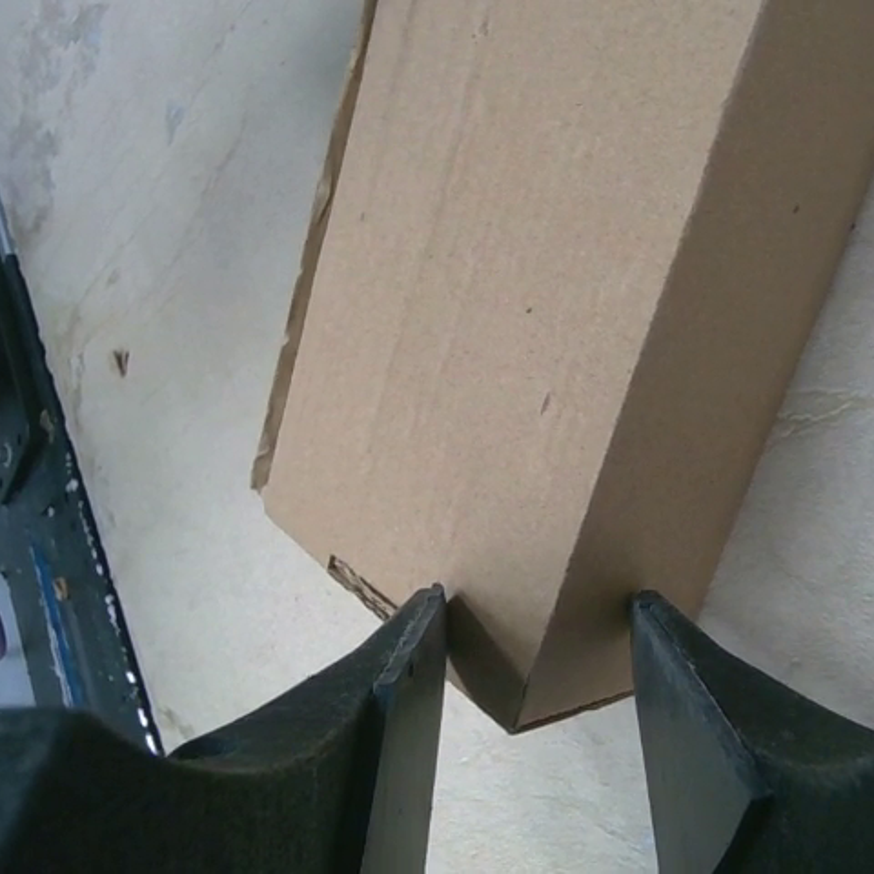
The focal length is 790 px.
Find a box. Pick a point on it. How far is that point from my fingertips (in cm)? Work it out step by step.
Where the fingertips would meet: at (543, 588), depth ≈ 14.8 cm
Box: at (599, 162), depth ≈ 12.9 cm
Forward = object depth - fingertip depth = 12.9 - 14.8 = -1.9 cm
Right of the fingertips ≈ 0.9 cm
Down from the fingertips ≈ -7.3 cm
Distance = √(forward² + right² + down²) = √((-1.9)² + 0.9² + (-7.3)²) = 7.6 cm
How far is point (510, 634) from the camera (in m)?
0.139
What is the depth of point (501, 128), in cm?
14.4
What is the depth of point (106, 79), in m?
0.383
